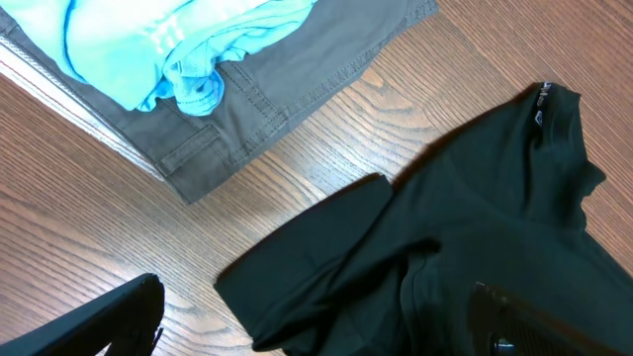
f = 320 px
The side of the image the light blue garment at pixel <141, 47> must move toward to reach the cloth at pixel <352, 283> is the right.
Relative to the grey garment at pixel <284, 80>, the light blue garment at pixel <141, 47> is on the left in the image.
Pushing the light blue garment at pixel <141, 47> to the cloth at pixel <352, 283> moves it, in depth from the camera, farther
